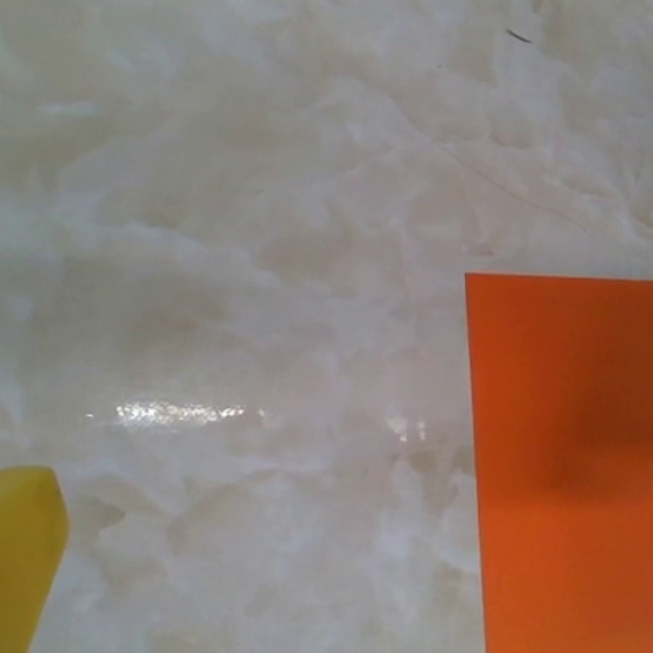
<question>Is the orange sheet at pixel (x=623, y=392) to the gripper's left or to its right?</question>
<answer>right</answer>
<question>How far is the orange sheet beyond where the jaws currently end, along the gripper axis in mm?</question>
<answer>132</answer>
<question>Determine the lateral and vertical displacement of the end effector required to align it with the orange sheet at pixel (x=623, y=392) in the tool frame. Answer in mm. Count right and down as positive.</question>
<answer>(94, 79)</answer>
